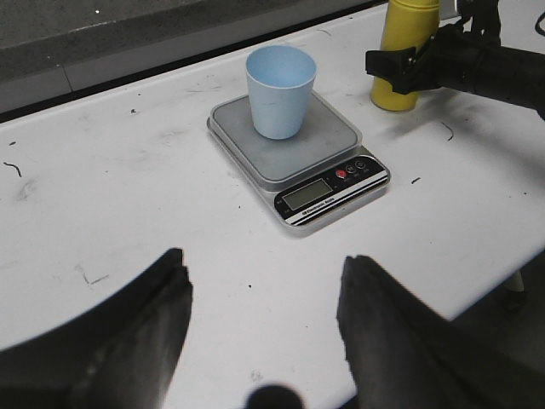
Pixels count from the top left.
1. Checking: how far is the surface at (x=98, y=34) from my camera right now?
0.523 m.
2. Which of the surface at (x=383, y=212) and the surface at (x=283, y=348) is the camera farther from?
The surface at (x=383, y=212).
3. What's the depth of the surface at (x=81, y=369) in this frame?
0.063 m.
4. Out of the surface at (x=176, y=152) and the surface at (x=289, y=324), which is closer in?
The surface at (x=289, y=324).
